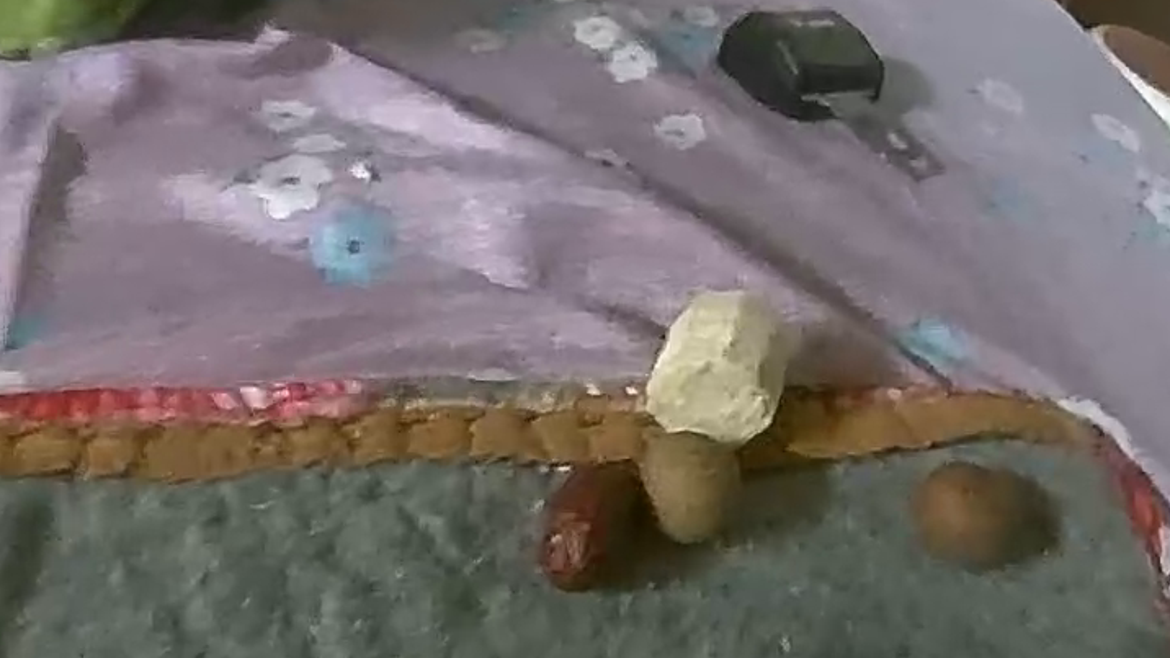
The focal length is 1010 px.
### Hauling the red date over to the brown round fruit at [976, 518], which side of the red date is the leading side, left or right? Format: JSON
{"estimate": "right"}

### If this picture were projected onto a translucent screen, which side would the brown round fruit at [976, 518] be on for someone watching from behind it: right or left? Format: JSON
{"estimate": "left"}

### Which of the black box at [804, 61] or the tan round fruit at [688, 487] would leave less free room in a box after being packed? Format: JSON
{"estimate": "the black box"}

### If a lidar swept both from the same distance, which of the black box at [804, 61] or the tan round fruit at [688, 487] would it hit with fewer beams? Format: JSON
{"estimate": "the tan round fruit"}

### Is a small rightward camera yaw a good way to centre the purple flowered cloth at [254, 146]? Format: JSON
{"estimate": "no"}

